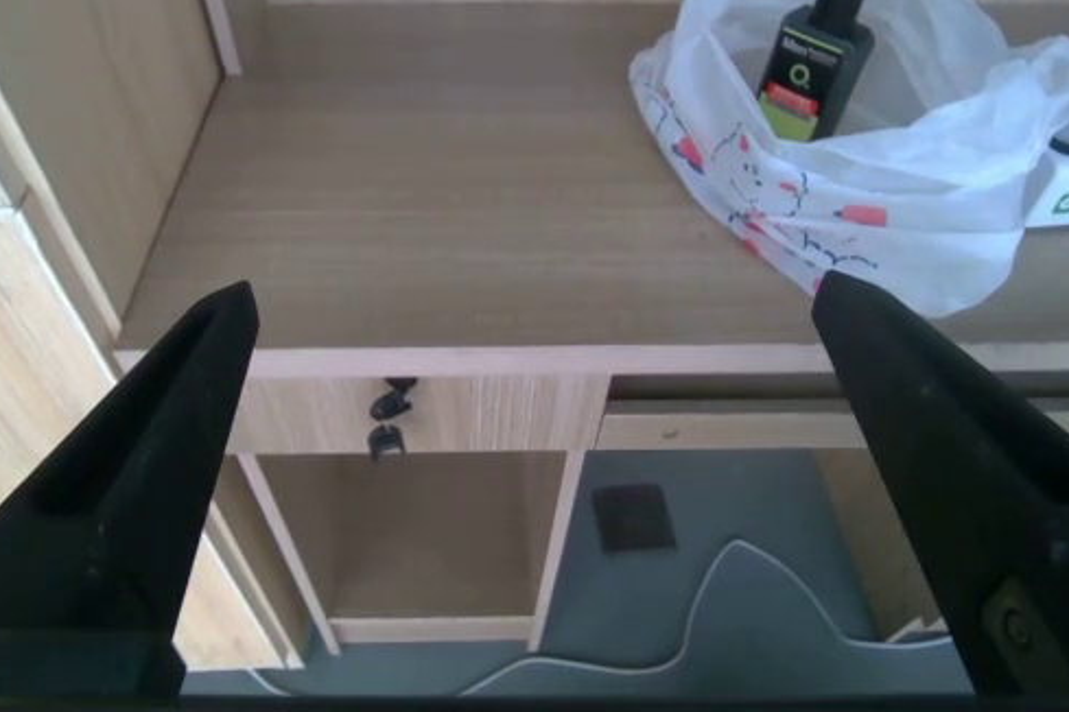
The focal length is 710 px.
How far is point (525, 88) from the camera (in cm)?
63.4
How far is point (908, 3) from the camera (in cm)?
53.6
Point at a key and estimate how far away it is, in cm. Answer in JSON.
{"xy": [392, 409], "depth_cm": 49.0}
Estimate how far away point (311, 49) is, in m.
0.670
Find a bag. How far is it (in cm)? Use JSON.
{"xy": [903, 186], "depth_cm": 40.0}
